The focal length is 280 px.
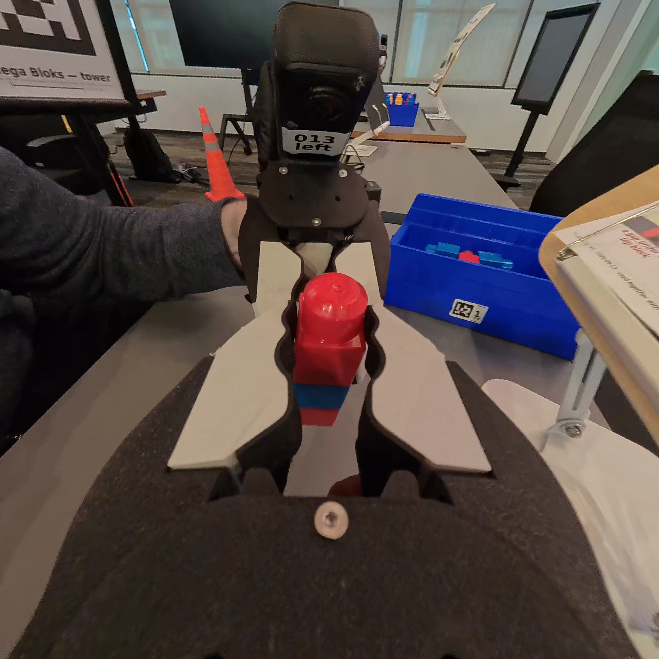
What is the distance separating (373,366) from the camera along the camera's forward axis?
103mm

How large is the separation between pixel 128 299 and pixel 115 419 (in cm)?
17.0

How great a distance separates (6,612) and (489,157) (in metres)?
5.413

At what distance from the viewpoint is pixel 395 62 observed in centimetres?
387.8

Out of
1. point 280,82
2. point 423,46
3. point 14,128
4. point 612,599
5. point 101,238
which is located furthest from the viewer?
point 423,46

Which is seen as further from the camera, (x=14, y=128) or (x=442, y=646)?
(x=14, y=128)

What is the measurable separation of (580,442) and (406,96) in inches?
83.75

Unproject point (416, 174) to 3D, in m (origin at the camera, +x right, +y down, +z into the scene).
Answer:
(0.337, -0.603, 1.077)

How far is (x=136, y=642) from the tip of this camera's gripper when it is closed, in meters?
0.121

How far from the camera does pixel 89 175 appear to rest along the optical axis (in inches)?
57.60

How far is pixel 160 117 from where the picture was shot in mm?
4415

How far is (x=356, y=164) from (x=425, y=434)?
4.188ft

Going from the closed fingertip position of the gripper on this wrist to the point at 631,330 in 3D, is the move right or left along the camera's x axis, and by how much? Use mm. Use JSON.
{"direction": "right", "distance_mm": 138}

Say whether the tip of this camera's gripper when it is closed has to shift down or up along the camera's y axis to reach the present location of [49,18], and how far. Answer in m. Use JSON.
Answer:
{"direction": "up", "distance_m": 0.505}

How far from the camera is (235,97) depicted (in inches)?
158.21

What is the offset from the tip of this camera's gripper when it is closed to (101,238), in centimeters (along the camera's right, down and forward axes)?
(-27.2, -9.8, 18.6)

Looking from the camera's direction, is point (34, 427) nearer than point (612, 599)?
No

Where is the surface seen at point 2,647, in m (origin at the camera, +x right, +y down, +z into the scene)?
(-0.201, 0.195, 0.170)

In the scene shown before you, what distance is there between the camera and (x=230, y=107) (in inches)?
161.06

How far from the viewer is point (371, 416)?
73mm

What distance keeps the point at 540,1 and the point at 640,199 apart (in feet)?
17.759

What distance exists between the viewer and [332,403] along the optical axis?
16.1 cm

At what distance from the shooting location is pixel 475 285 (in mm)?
337

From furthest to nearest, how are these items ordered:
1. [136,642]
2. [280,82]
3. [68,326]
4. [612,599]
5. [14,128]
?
[14,128] → [68,326] → [612,599] → [280,82] → [136,642]

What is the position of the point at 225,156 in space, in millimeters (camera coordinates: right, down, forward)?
(-1434, -2386, 3818)

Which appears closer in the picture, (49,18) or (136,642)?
(136,642)

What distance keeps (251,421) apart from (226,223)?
0.257m
